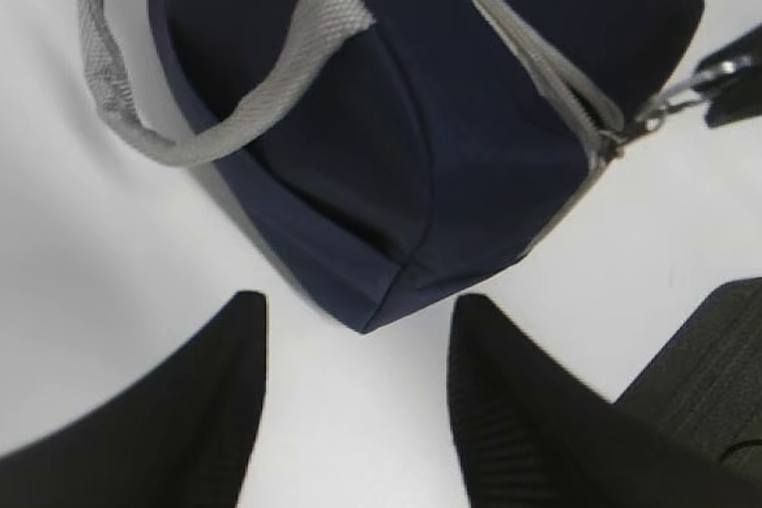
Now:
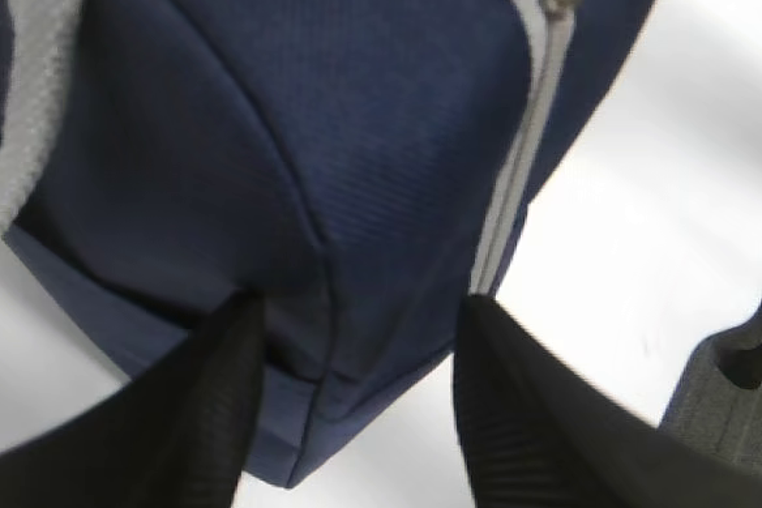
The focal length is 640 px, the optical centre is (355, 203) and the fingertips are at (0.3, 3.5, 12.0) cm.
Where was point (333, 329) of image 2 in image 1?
[422, 240]
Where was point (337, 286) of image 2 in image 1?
[433, 221]
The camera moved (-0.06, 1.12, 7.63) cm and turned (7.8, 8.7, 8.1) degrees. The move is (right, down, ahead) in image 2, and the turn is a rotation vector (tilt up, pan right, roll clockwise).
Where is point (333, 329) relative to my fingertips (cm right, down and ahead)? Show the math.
Same point in image 1: (422, 240)
Lens distortion: small
Corrected for the turn = (422, 240) rotated by (-7.8, -8.7, -8.1) degrees = (336, 325)
Parallax in y = 325 − 329 = -4 px, too small to triangulate
Estimated depth ≈ 11.2 cm
Right of the camera = (x − centre x) × depth ÷ focal length = (333 − 355) × 11.2 ÷ 640 = -0.4 cm
Down from the camera = (y − centre y) × depth ÷ focal length = (329 − 203) × 11.2 ÷ 640 = 2.2 cm
Offset = (right, down, depth) − fingertips = (-0.4, 2.2, 11.2) − (0.3, 3.5, 12.0) = (-0.7, -1.3, -0.8) cm
Between the fingers? maybe
